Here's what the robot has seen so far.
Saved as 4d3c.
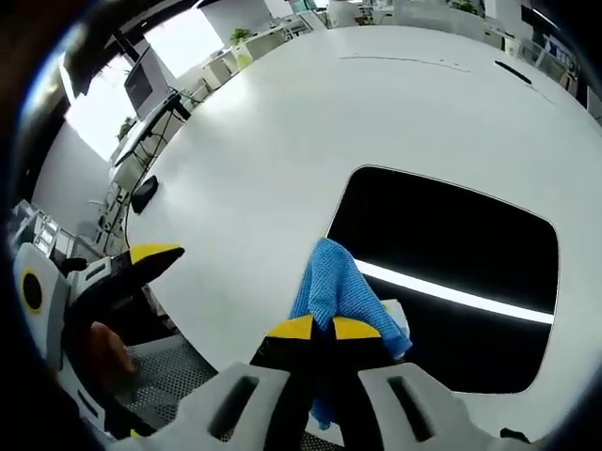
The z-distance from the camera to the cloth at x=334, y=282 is 109 mm.
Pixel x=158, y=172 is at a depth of 374 mm.
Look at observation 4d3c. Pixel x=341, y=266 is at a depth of 115 mm.
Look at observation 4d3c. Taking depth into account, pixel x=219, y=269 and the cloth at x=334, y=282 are 130 mm apart.
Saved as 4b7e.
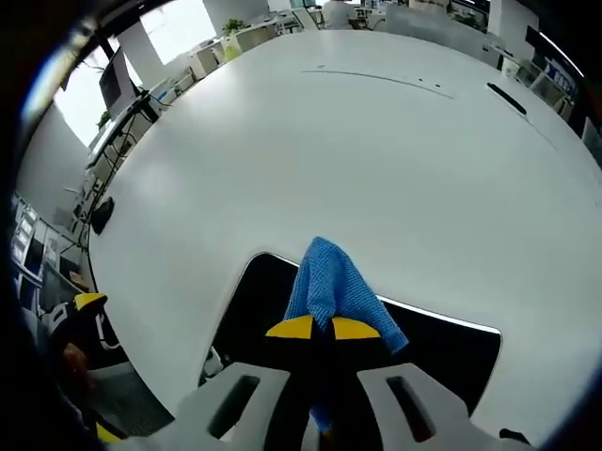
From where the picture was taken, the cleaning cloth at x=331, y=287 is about 108 mm away.
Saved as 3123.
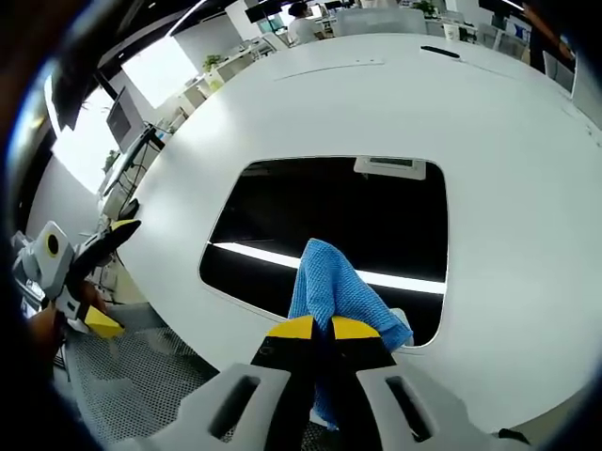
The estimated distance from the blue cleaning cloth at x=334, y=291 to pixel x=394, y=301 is 44 mm.
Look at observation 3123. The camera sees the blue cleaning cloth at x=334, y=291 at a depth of 112 mm.
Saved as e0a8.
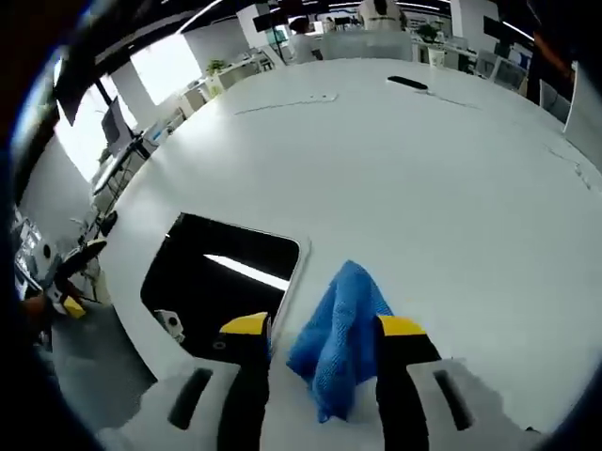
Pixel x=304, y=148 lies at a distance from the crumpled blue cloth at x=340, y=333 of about 255 mm.
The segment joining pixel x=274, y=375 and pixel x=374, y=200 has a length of 193 mm.
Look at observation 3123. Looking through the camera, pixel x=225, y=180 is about 254 mm away.
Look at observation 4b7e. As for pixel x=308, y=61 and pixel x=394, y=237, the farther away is pixel x=308, y=61.
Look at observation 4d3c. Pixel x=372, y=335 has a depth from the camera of 82 mm.
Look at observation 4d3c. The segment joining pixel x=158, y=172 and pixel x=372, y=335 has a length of 541 mm.
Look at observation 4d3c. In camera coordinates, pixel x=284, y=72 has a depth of 382 mm.
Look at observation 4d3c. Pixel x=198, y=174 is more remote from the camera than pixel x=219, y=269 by 95 mm.
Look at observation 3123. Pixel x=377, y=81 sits 267 mm from the camera.
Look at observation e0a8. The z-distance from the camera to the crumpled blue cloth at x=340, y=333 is 99 mm.
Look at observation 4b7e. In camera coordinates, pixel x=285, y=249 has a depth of 158 mm.
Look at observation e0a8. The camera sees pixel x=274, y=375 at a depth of 127 mm.
